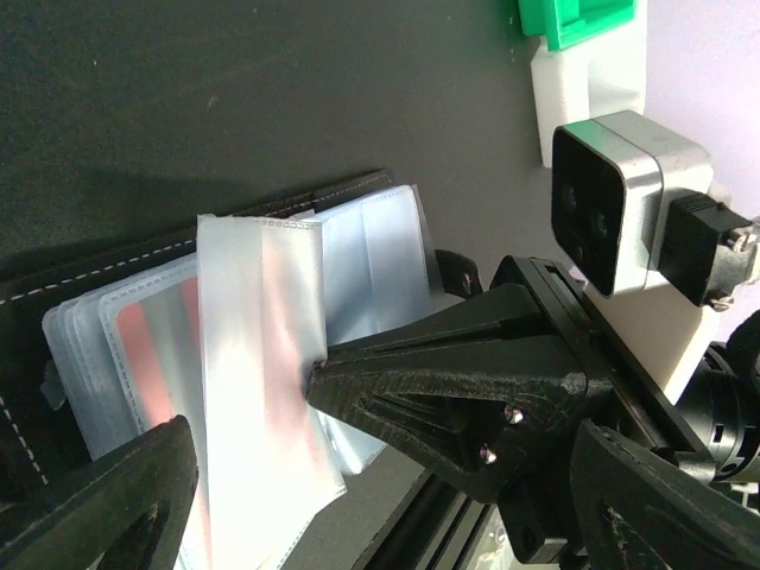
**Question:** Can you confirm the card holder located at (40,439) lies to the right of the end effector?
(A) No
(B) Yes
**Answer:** A

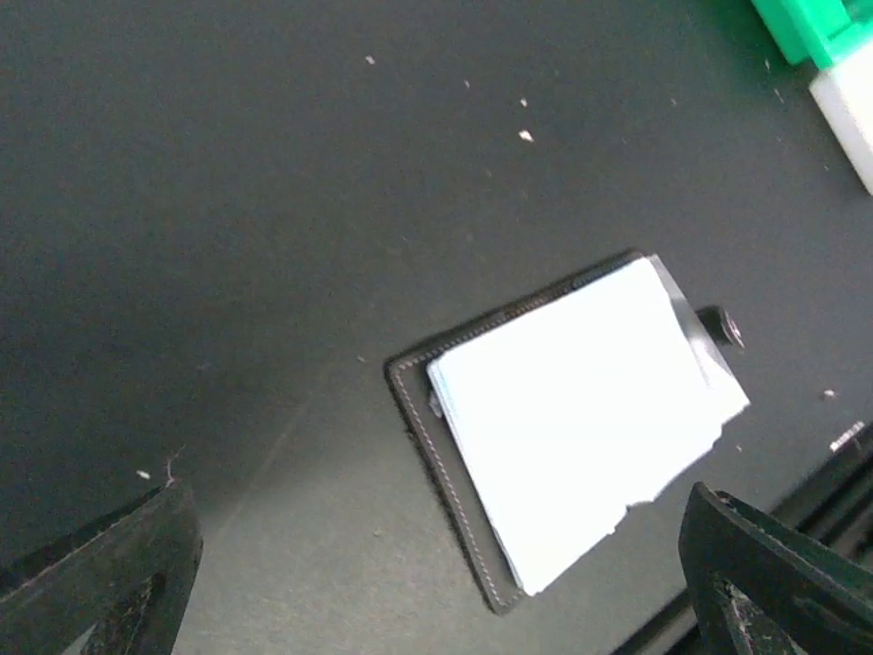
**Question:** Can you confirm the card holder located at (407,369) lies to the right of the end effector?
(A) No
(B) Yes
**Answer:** A

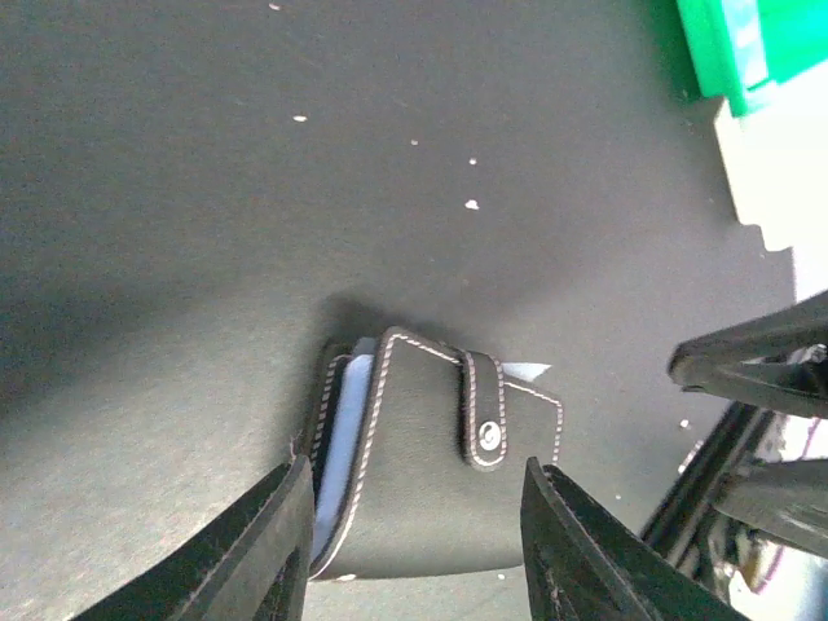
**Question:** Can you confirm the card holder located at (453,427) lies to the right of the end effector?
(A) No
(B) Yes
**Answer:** B

